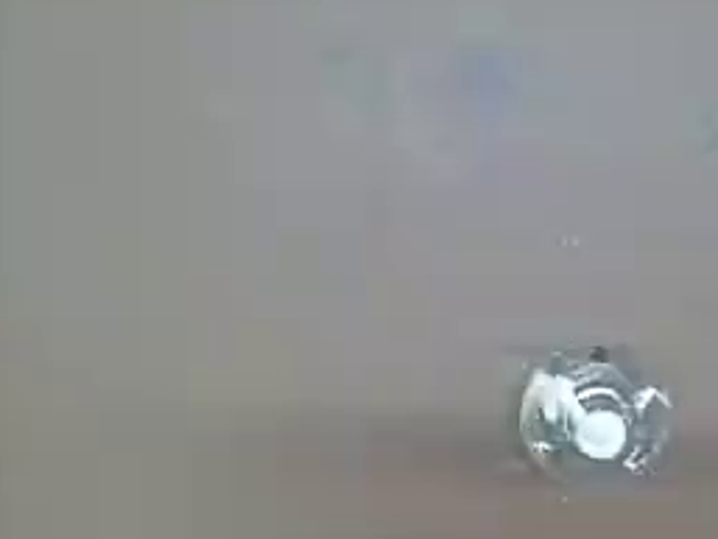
The distance separating point <568, 124> and the alcohol lamp located at <593, 414> is roughly 17.0 centimeters.
Looking through the camera, the alcohol lamp located at <593, 414> is about 50.0 centimeters away.
The distance from the camera to point <437, 330> is 59.9 centimeters.
From the viewpoint of this photo, point <62, 339> is 62.9 centimeters away.
The estimated depth of point <568, 124> from the camera is 58.5 centimeters.
The z-distance from the camera to point <6, 113> is 62.8 centimeters.
From where the picture was taken, point <618, 99> is about 58.0 centimeters away.
